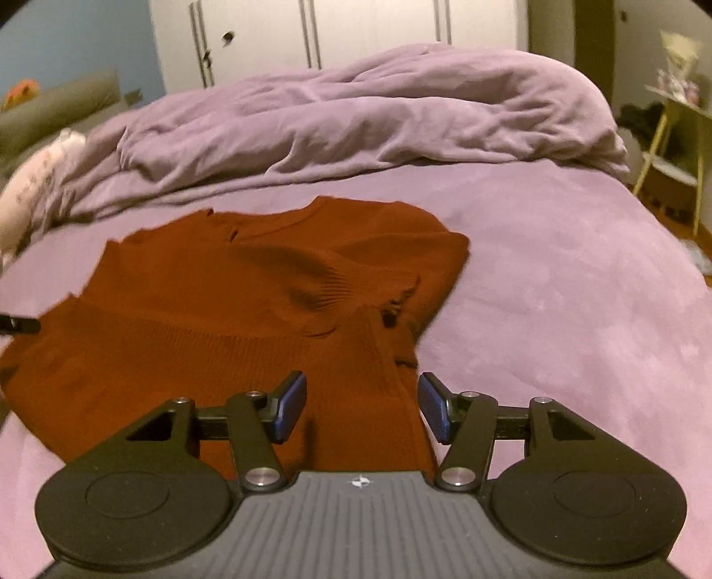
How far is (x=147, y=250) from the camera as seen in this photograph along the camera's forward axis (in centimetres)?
36.9

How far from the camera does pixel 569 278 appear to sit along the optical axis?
0.844ft

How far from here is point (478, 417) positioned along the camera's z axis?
8.0 cm

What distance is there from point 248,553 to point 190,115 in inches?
41.12

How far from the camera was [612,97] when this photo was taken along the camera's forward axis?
5.917 ft

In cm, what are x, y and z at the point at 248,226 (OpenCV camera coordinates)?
(-13.8, -9.1, 38.5)

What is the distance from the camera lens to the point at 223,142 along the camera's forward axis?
50.8 centimetres

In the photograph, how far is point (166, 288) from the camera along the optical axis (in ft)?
0.990

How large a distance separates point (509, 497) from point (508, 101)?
2.104 ft

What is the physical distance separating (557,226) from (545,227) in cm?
1.6

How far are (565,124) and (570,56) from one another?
360.6 centimetres

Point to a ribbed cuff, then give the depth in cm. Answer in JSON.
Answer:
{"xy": [356, 281], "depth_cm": 26.5}

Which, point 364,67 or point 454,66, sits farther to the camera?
point 364,67

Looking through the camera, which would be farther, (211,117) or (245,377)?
(211,117)

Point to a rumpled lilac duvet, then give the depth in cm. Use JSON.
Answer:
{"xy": [378, 112], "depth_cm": 47.6}

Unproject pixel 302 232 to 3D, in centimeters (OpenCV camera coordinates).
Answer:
(-6.3, -7.4, 35.2)

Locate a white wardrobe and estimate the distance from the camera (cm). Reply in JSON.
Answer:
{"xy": [333, 30], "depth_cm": 154.8}

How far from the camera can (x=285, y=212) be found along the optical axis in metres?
0.407

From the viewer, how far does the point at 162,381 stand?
18.9cm

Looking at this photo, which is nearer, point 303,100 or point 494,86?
point 494,86
